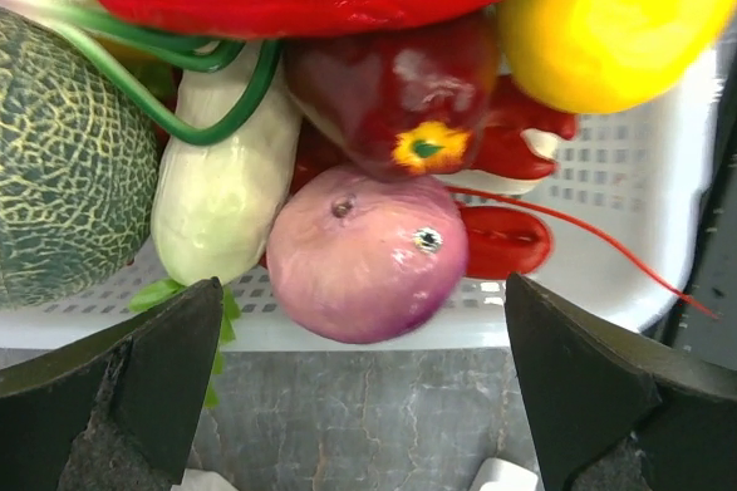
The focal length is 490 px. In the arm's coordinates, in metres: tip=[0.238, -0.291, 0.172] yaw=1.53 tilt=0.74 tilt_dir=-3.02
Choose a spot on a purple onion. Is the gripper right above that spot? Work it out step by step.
Purple onion: pixel (367, 255)
Going straight down, the gripper lands at: (370, 273)
Error right in the image ≈ -0.001 m
Error up in the image ≈ 0.005 m
Image right, in the arm's axes = (cos(yaw), sin(yaw)) = (cos(1.53), sin(1.53)) = (0.041, 0.999)
Image up, in the arm's axes = (-sin(yaw), cos(yaw)) = (-0.999, 0.041)
Move = error right * image right + error up * image up = -0.001 * (0.041, 0.999) + 0.005 * (-0.999, 0.041) = (-0.005, -0.001) m
Target = tip + move = (0.238, -0.291) + (-0.005, -0.001) = (0.233, -0.292) m
Length of the move = sqrt((-0.005)^2 + (-0.001)^2) = 0.005 m
Lined up (within 0.02 m)? 0.005 < 0.02, so yes
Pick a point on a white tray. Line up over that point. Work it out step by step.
White tray: pixel (643, 192)
Going straight down, the gripper lands at: (370, 273)
Error right in the image ≈ 0.105 m
Error up in the image ≈ 0.023 m
Image right, in the arm's axes = (cos(yaw), sin(yaw)) = (cos(1.53), sin(1.53)) = (0.041, 0.999)
Image up, in the arm's axes = (-sin(yaw), cos(yaw)) = (-0.999, 0.041)
Move = error right * image right + error up * image up = 0.105 * (0.041, 0.999) + 0.023 * (-0.999, 0.041) = (-0.019, 0.106) m
Target = tip + move = (0.238, -0.291) + (-0.019, 0.106) = (0.219, -0.185) m
Length of the move = sqrt((-0.019)^2 + 0.106^2) = 0.108 m
Lined up before the move (within 0.02 m)? 0.108 >= 0.02, so no
